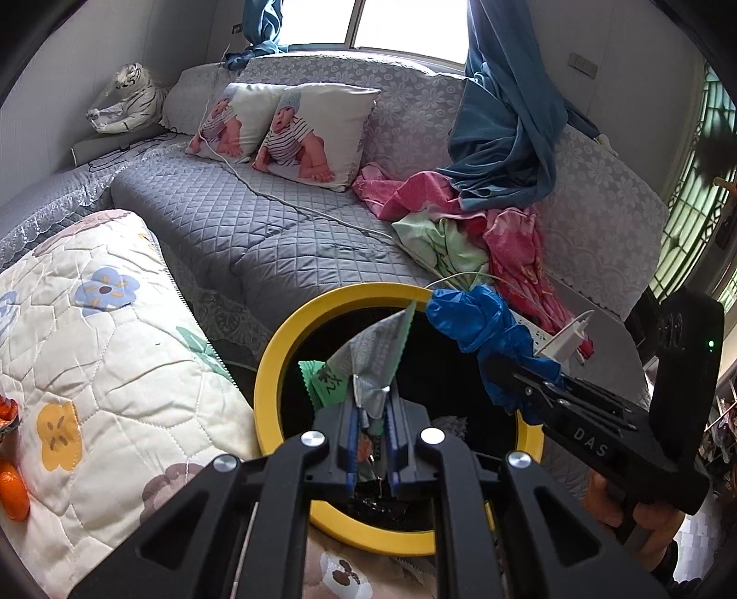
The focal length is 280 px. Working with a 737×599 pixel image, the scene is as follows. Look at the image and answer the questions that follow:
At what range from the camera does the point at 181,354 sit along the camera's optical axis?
0.201 meters

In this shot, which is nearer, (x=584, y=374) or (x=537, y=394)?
(x=537, y=394)

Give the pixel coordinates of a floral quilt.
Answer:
[92,350]

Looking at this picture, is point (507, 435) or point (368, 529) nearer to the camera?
point (368, 529)

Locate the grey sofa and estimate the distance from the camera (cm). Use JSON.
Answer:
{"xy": [258, 221], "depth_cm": 55.6}

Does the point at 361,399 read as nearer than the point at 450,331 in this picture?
Yes

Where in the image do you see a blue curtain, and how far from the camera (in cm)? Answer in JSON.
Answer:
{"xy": [502, 133], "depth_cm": 56.4}

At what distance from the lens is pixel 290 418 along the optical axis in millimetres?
215

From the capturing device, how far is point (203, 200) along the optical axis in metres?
0.588

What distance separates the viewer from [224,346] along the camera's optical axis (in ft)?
1.881

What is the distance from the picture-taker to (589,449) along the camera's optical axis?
0.086 m

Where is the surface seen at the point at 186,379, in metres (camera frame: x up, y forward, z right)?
(-0.051, 0.184, -0.142)

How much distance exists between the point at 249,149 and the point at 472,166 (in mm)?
784

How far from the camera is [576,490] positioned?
284mm

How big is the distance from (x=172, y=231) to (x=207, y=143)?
59.8 centimetres

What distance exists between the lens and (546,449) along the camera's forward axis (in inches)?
13.07

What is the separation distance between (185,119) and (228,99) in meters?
0.663

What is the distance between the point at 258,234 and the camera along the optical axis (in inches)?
20.57

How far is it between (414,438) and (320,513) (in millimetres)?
120

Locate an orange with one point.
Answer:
[14, 493]

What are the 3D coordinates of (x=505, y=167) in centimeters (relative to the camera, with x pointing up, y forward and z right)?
(36.1, 57.5, 33.7)
